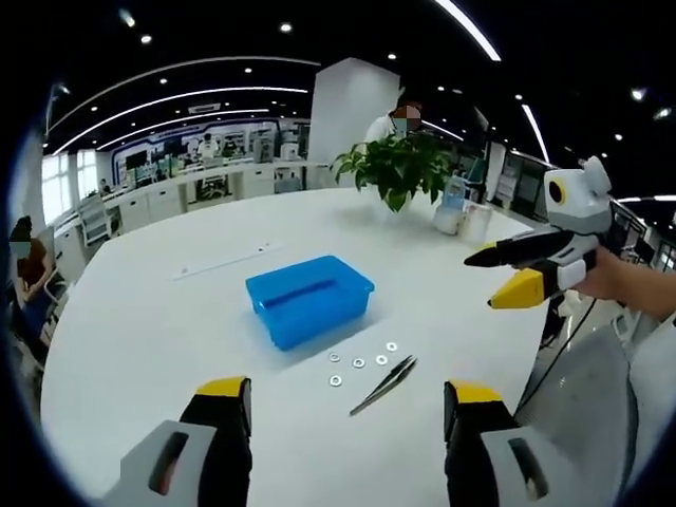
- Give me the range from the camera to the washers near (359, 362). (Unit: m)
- 0.278 m
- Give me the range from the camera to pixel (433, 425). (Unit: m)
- 0.201 m
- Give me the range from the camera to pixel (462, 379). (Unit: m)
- 0.255 m
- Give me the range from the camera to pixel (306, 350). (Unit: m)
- 0.288 m
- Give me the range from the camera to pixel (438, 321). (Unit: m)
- 0.356 m
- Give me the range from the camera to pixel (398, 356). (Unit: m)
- 0.291 m
